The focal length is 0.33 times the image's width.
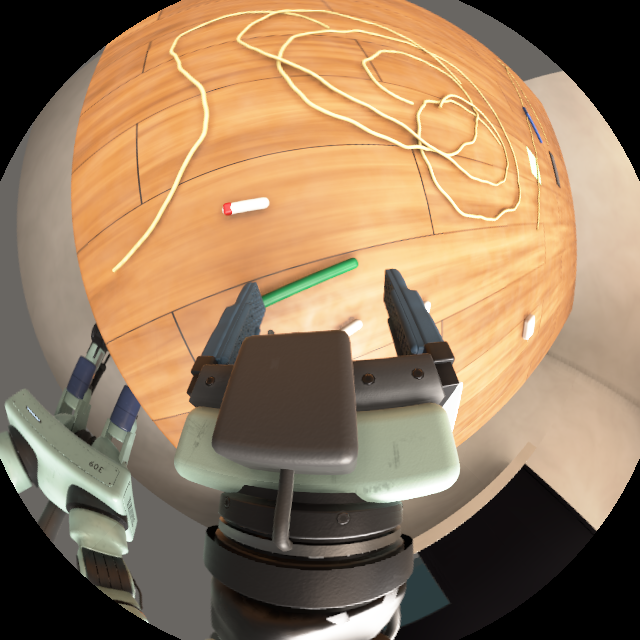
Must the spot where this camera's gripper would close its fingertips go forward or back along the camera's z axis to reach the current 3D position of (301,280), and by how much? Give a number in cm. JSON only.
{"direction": "forward", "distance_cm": 3.6}

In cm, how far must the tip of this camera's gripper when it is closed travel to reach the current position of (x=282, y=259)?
6.1

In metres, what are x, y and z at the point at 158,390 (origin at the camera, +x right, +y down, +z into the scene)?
(-0.196, 0.085, 0.192)

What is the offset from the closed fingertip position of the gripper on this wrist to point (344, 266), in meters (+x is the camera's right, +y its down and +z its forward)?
(0.023, -0.029, 0.041)

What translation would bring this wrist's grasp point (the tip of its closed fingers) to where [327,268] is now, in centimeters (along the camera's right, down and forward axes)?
(0.6, -2.6, 4.0)

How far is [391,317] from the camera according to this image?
5.27 inches

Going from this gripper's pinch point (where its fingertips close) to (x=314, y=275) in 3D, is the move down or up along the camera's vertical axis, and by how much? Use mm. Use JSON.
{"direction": "up", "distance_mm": 19}

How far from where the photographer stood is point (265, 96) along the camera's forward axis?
5.05 inches

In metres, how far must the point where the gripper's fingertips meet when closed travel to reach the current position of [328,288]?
0.056

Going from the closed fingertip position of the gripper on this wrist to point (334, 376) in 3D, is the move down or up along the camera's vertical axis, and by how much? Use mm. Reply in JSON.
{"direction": "down", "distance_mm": 35}

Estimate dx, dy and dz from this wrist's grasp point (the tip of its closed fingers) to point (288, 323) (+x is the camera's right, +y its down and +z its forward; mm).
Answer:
(-33, 26, 54)

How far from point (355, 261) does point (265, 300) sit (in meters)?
0.094

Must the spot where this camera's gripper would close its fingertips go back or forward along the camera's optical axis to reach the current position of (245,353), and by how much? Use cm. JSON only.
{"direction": "back", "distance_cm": 10.3}

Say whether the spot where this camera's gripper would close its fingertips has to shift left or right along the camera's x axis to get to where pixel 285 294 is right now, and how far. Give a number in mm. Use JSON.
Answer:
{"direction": "left", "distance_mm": 33}

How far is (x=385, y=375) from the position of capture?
68mm

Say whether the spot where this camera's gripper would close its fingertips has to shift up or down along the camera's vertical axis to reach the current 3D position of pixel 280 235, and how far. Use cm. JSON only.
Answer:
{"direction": "up", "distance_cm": 5.7}

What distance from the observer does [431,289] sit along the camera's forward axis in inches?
9.68

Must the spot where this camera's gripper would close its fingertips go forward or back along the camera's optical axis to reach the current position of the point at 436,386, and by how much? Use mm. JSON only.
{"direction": "back", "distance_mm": 96}
